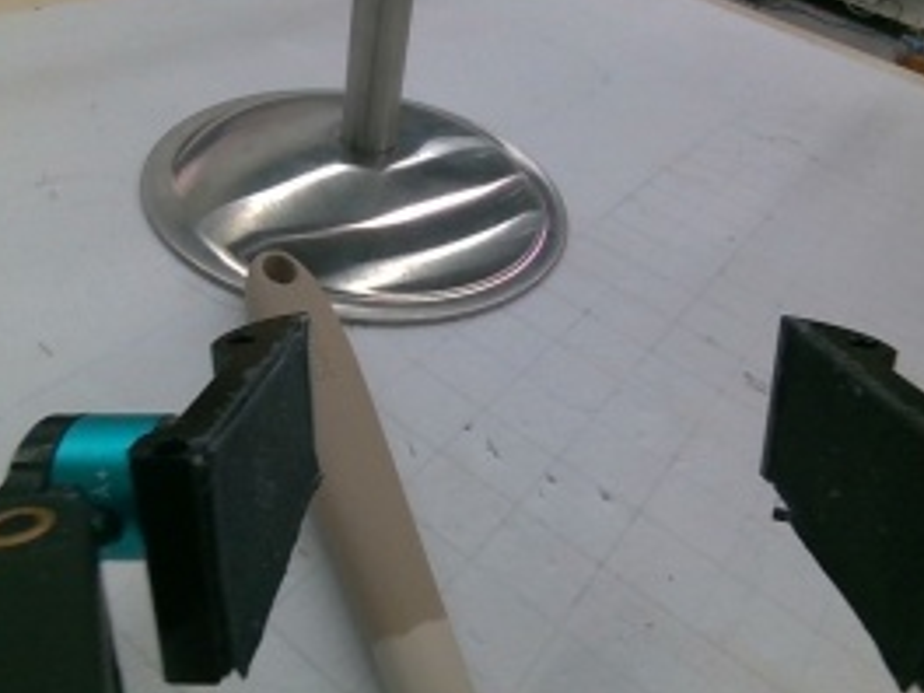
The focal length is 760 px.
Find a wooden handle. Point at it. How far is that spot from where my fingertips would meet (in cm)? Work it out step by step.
Where the fingertips would meet: at (534, 382), depth ≈ 11.4 cm
Wooden handle: at (362, 516), depth ≈ 15.9 cm
Forward = object depth − fingertip depth = 15.9 − 11.4 = 4.5 cm
Right of the fingertips ≈ -3.2 cm
Down from the fingertips ≈ 3.1 cm
Straight-line distance = √(forward² + right² + down²) = √(4.5² + (-3.2)² + 3.1²) = 6.3 cm
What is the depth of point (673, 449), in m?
0.207
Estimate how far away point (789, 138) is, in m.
0.387
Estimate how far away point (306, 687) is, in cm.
14.3
